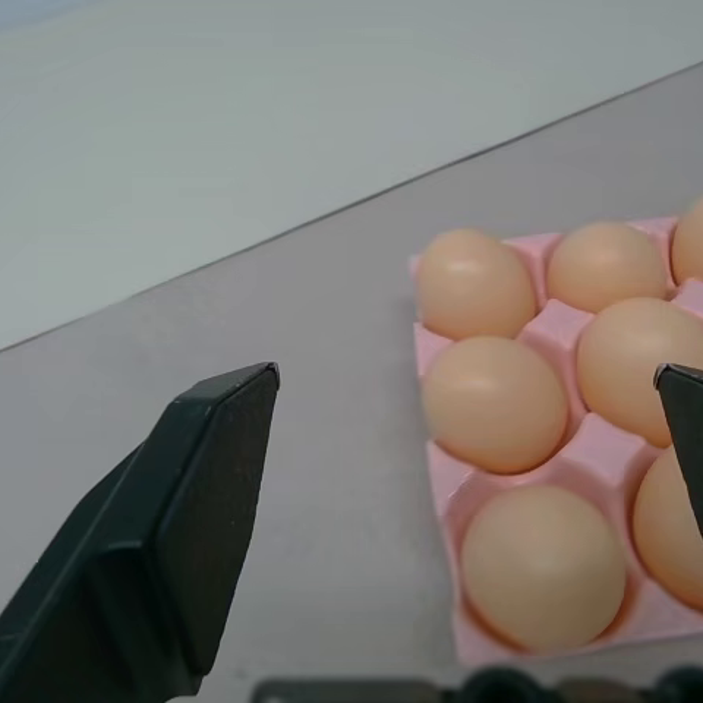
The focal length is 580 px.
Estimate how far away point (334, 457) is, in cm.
18.5
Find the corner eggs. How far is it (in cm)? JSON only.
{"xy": [494, 403], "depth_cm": 15.3}
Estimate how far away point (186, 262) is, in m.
0.25
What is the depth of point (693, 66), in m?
0.34
